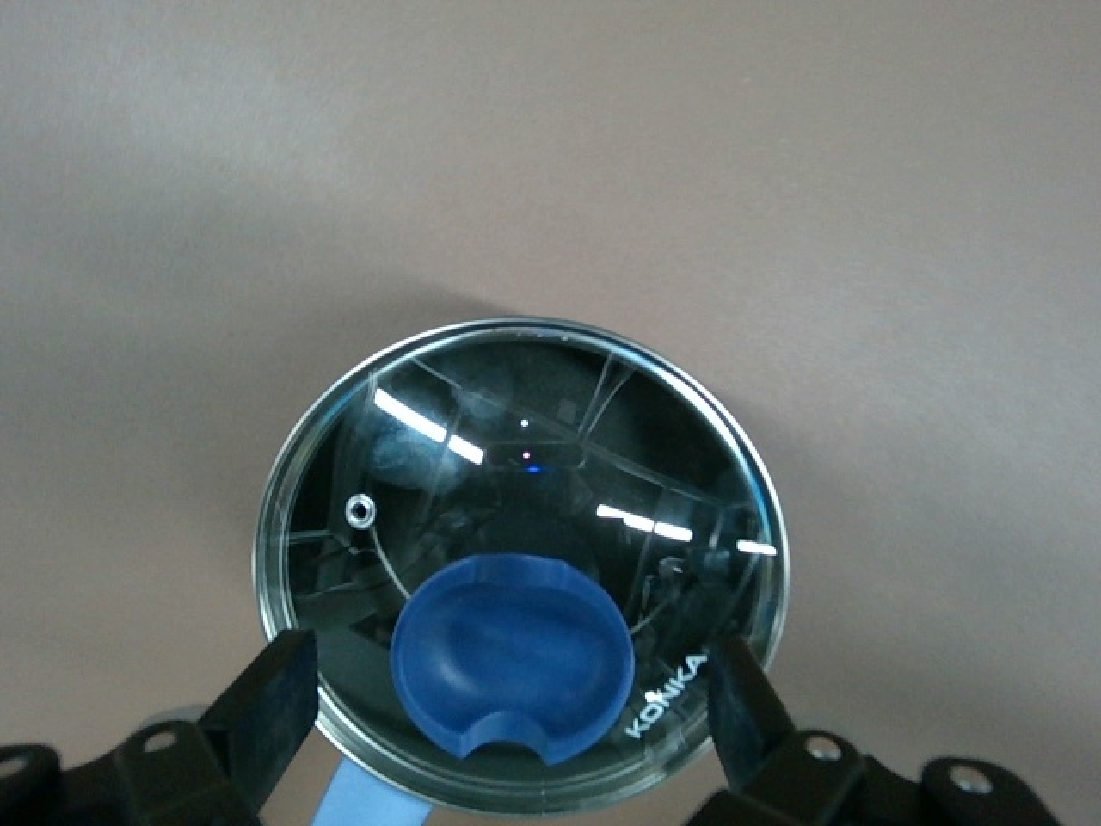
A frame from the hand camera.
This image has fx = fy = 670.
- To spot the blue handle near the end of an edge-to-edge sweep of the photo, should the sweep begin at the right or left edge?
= right
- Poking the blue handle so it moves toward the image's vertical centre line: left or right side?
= left
